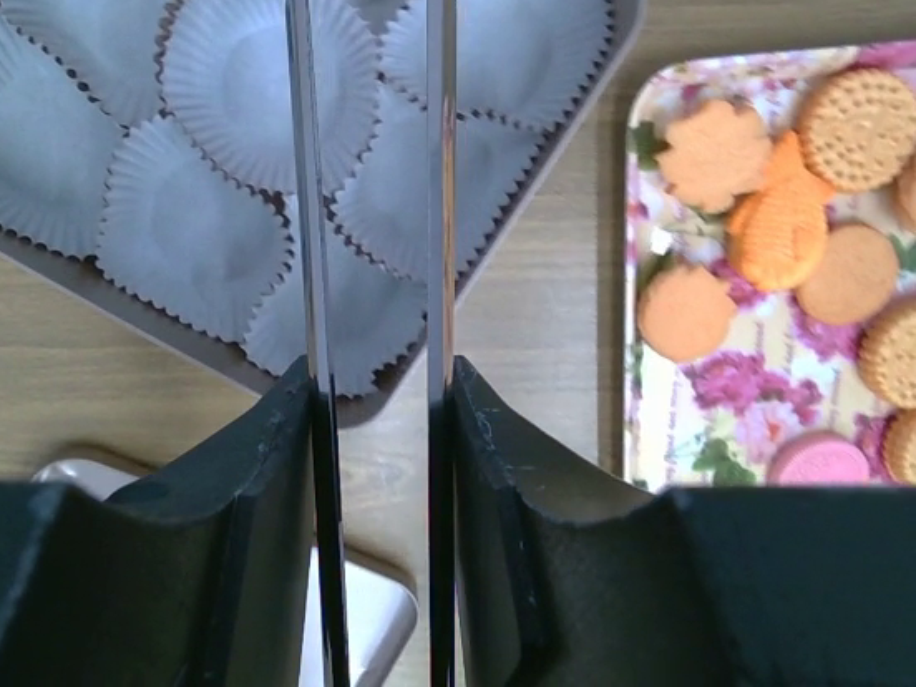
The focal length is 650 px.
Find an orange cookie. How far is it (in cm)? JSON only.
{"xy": [714, 160], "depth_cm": 25.3}
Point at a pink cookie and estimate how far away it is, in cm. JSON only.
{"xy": [818, 458], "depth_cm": 29.6}
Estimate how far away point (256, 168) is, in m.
0.236
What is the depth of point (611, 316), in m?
0.284
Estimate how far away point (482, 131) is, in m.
0.243
